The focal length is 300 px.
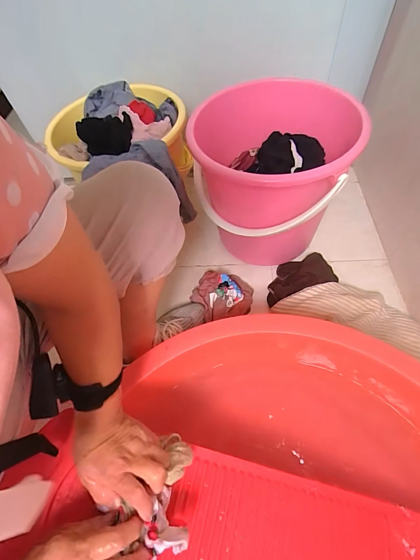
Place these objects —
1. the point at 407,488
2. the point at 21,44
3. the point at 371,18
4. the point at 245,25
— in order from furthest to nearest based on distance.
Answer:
the point at 21,44
the point at 371,18
the point at 245,25
the point at 407,488

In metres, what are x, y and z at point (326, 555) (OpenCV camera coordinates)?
(0.159, 0.375, 0.402)

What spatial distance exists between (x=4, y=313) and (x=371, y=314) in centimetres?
67.7

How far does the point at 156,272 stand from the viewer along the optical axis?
42.8 centimetres

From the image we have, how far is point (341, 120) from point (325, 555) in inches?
33.36

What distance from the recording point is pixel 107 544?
0.995 ft

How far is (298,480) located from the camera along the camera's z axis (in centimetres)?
43.3

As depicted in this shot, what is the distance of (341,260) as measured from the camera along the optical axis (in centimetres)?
78.0

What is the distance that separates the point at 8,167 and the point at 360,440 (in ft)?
2.053

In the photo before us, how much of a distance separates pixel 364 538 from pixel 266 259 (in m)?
0.546

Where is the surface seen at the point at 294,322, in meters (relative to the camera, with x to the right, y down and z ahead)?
(0.147, 0.074, 0.513)

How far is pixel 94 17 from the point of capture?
2.505ft

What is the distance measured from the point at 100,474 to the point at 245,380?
0.312 meters

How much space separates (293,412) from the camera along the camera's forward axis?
22.20 inches

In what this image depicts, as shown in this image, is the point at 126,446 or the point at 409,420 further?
the point at 409,420

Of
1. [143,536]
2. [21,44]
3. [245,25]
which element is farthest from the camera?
[21,44]

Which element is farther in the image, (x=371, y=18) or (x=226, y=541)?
(x=371, y=18)

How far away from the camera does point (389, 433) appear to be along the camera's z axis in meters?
0.506

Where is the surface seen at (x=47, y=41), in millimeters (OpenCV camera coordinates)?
(-491, -721, 892)

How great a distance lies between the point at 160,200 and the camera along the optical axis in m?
0.393

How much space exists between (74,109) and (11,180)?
0.736 meters

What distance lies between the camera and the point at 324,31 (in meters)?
0.767

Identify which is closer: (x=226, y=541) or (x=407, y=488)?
(x=226, y=541)
